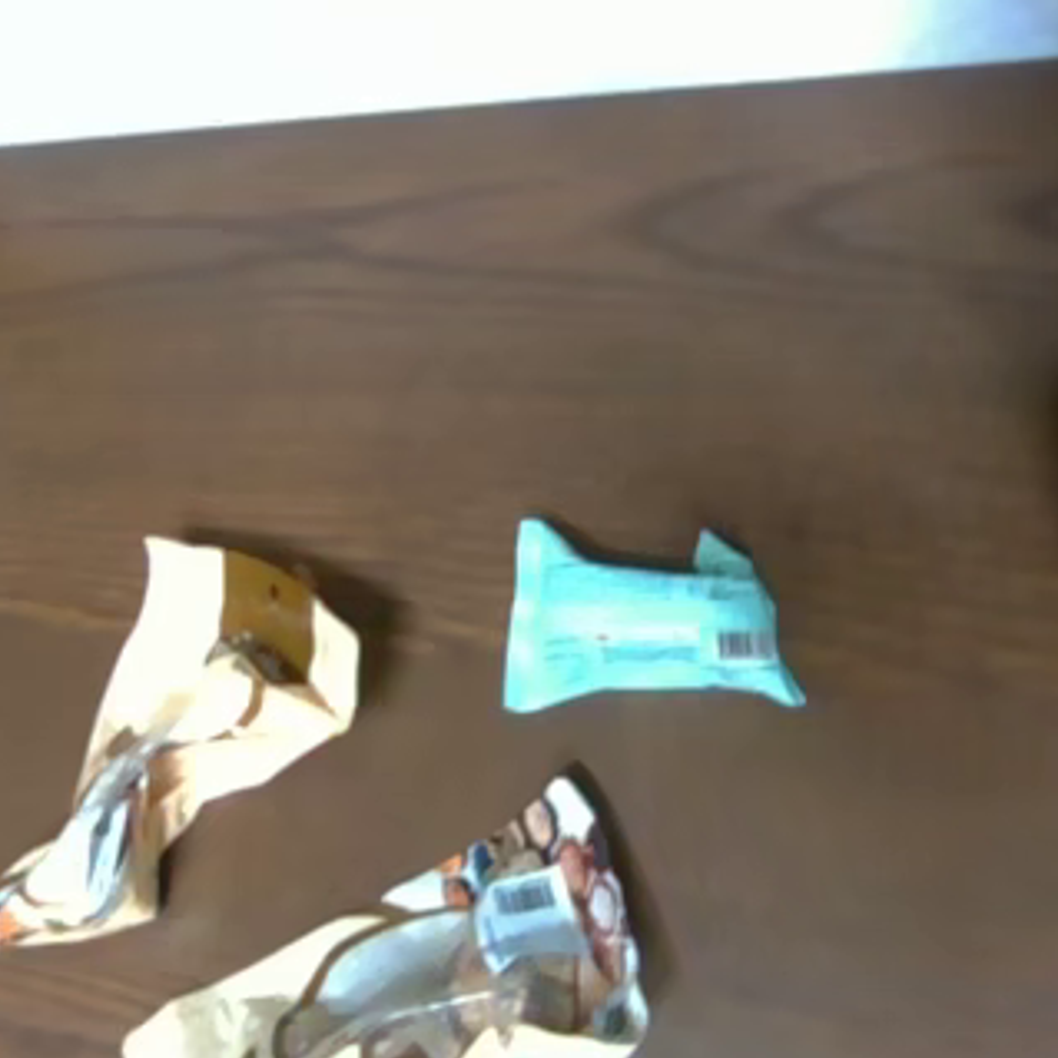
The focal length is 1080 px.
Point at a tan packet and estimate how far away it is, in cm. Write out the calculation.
Position in the image: (240, 661)
Opposite edges: (94, 935), (279, 572)
Size in pixels = sqrt((279 - 94)^2 + (935 - 572)^2) = 407 px
Physical size ≈ 17.7 cm
Depth = focal length * physical size / size in pixels = 1080 * 17.7 / 407 = 47.0 cm
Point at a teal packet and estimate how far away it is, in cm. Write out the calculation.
Position in the image: (615, 628)
Opposite edges: (512, 615), (774, 615)
Size in pixels = 774 - 512 = 262 px
Physical size ≈ 11.1 cm
Depth = focal length * physical size / size in pixels = 1080 * 11.1 / 262 = 45.8 cm
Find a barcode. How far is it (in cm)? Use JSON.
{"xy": [741, 645], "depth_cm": 43.9}
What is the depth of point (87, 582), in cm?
58.5
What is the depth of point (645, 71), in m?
0.627
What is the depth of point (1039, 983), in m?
0.391
